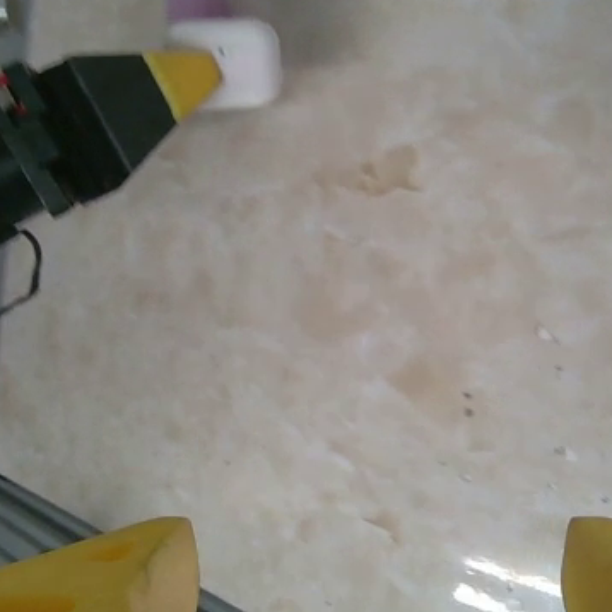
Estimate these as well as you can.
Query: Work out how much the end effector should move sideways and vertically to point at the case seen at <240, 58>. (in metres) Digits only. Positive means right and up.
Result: [-0.069, +0.033]
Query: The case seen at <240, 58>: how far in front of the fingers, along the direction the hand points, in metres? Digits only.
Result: 0.292
